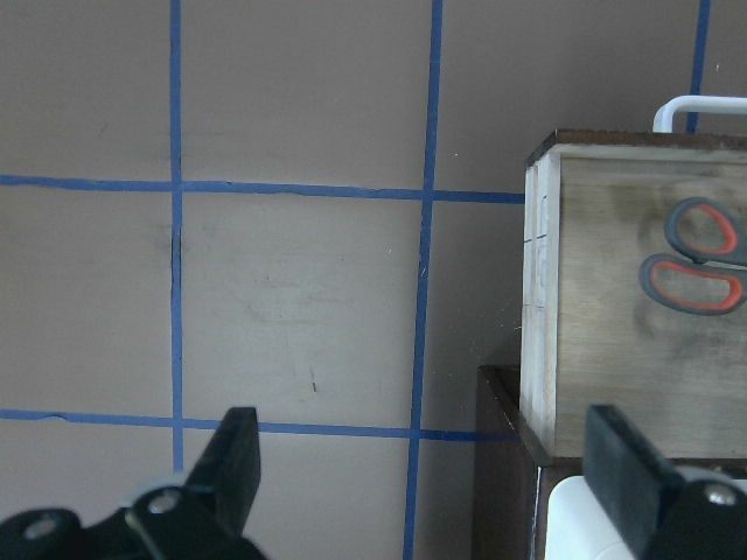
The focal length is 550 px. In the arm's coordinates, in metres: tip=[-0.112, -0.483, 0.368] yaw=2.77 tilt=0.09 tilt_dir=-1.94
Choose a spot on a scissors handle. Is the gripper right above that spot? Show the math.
Scissors handle: at (657, 263)
Spot straight below the gripper: (404, 273)
Error right in the picture ≈ 0.189 m
Error up in the picture ≈ 0.018 m
Picture right, in the arm's axes = (cos(yaw), sin(yaw)) = (cos(2.77), sin(2.77)) = (-0.932, 0.363)
Picture up, in the arm's axes = (-sin(yaw), cos(yaw)) = (-0.363, -0.932)
Move = error right * picture right + error up * picture up = 0.189 * (-0.932, 0.363) + 0.018 * (-0.363, -0.932) = (-0.183, 0.052) m
Target = tip + move = (-0.112, -0.483) + (-0.183, 0.052) = (-0.295, -0.431) m
Length of the move = sqrt((-0.183)^2 + 0.052^2) = 0.190 m
Lined up (within 0.02 m)? 0.190 >= 0.02, so no
